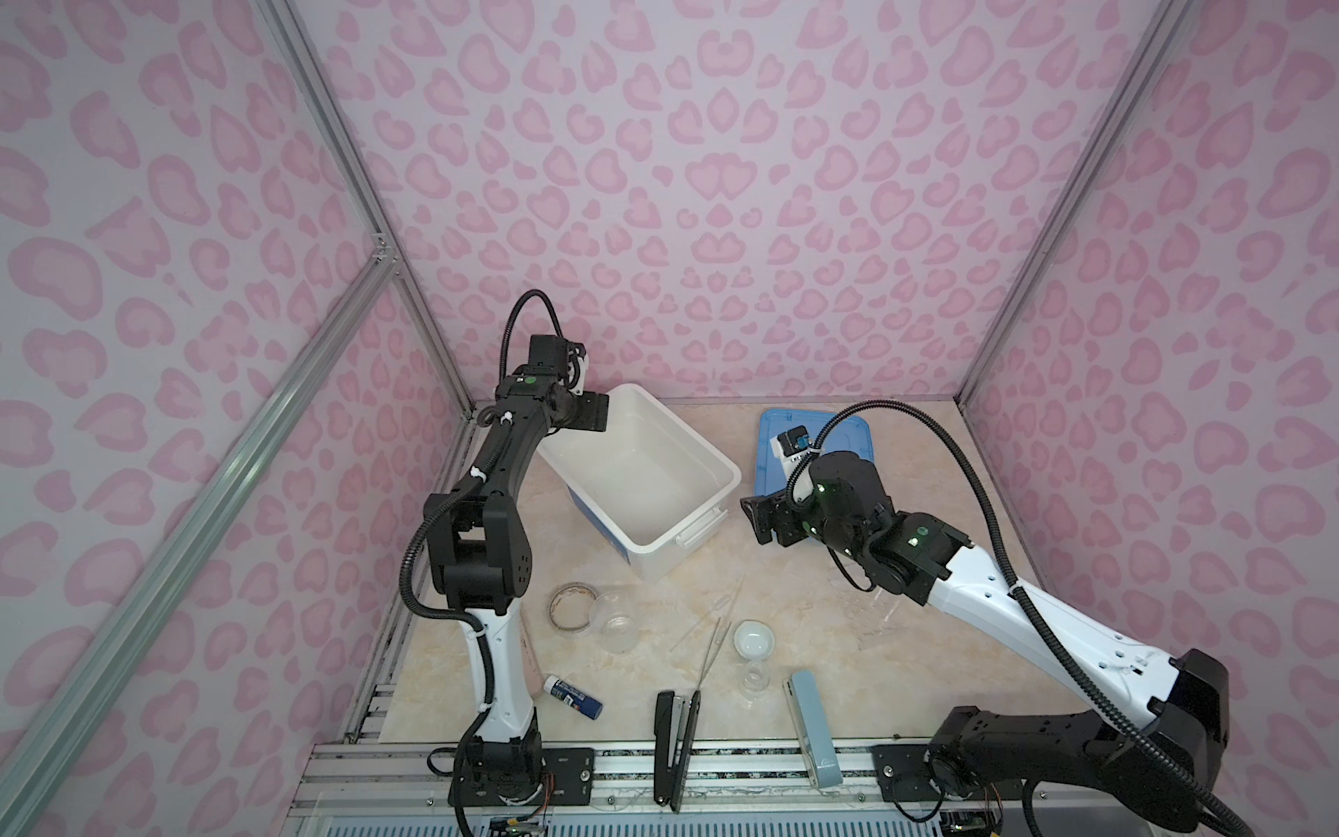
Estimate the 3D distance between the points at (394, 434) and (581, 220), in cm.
53.8
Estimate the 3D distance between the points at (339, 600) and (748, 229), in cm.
93.3
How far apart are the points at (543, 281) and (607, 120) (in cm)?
32.0
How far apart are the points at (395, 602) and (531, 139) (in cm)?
85.1
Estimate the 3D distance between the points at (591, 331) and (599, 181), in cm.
31.4
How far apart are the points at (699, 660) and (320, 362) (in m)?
0.729
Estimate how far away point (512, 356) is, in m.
1.170
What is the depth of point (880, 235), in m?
0.968
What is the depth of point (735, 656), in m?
0.846
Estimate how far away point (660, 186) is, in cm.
90.2
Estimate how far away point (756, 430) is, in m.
1.173
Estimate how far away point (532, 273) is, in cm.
101.6
